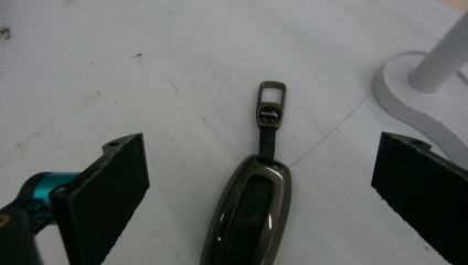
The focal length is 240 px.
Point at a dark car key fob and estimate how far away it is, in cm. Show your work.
Pixel: (251, 215)
Edges: (235, 172), (291, 190)
Span in the image = √((291 − 235)² + (190 − 172)²) = 59 px
Physical span ≈ 3.5 cm
Depth = focal length × physical span / span in the image = 240 × 3.5 / 59 = 14.2 cm
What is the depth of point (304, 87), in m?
0.192
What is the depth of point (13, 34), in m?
0.244
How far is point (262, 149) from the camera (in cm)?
16.4
